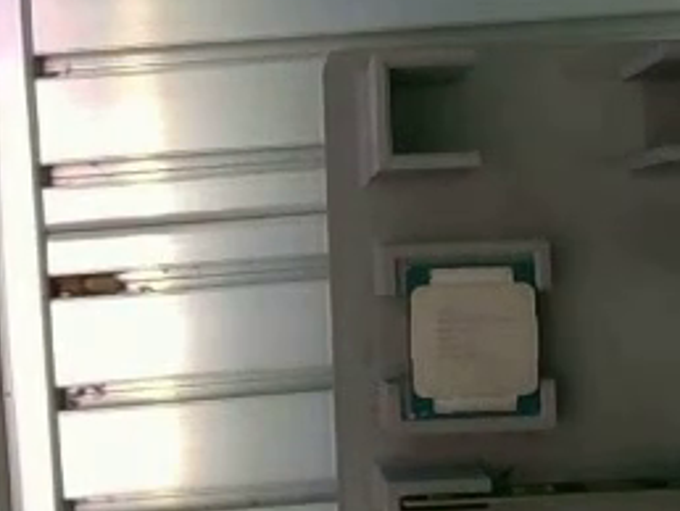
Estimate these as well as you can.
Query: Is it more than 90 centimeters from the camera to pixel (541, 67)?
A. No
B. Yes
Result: A.
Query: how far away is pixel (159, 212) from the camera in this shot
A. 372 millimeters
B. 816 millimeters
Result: A.
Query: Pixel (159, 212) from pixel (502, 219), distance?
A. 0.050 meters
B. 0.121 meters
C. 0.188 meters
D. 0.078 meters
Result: B.
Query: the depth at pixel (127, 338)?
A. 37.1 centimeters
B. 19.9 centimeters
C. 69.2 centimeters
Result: A.
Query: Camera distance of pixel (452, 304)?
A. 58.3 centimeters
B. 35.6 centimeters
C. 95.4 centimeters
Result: B.
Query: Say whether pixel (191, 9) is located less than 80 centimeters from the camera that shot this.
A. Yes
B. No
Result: A.
